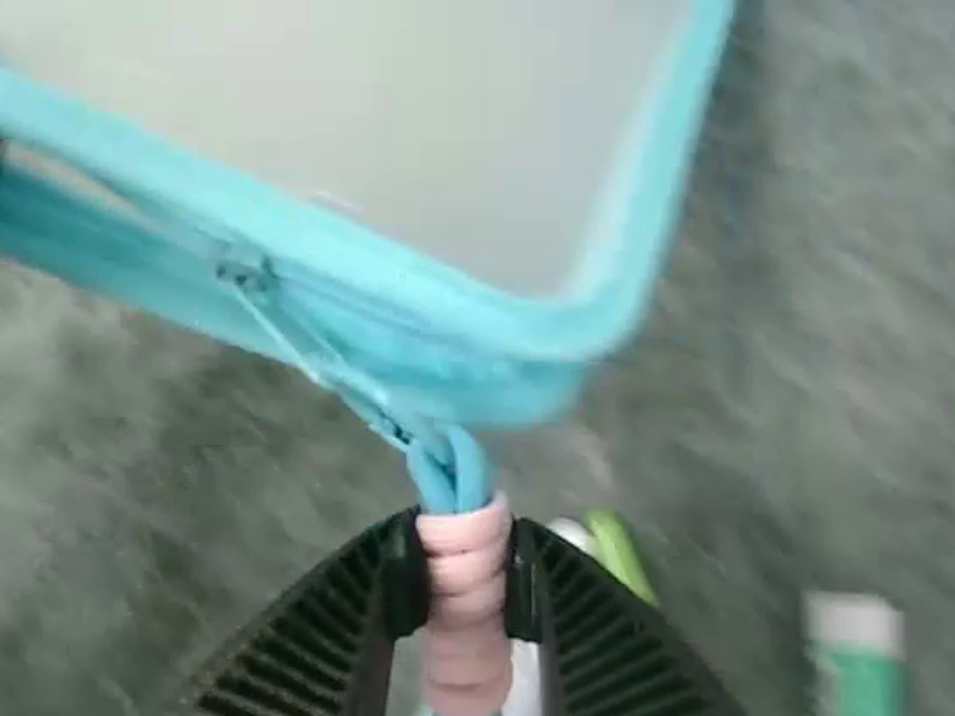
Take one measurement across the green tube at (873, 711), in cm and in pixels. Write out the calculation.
Physical size: about 2.4 cm
Edge pixels: (817, 713), (905, 710)
Size in the image = sqrt((905 - 817)^2 + (713 - 710)^2) = 88 px
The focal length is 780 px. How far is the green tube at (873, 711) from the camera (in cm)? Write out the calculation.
Depth = focal length * physical size / size in the image = 780 * 2.4 / 88 = 21.3 cm
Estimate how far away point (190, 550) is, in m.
0.211
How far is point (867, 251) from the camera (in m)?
0.233
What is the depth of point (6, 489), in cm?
21.3
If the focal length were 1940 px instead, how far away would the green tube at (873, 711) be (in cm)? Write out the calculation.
Depth = focal length * physical size / size in the image = 1940 * 2.4 / 88 = 52.9 cm
